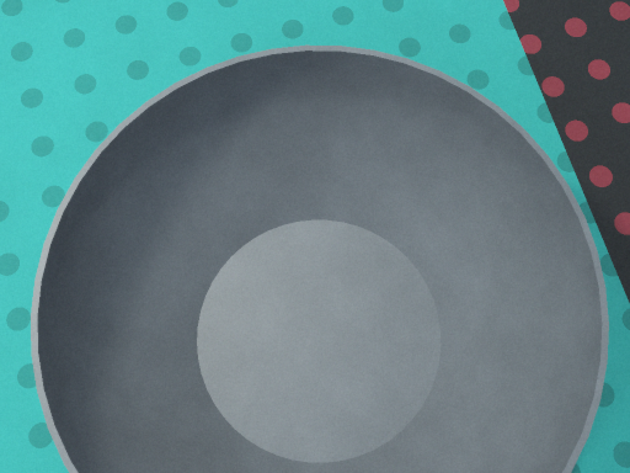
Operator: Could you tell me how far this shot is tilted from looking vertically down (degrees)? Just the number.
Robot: 17
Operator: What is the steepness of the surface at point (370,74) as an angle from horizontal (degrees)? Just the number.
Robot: 78
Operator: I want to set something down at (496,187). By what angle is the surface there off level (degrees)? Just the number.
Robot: 62
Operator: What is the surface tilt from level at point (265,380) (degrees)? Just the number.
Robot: 0
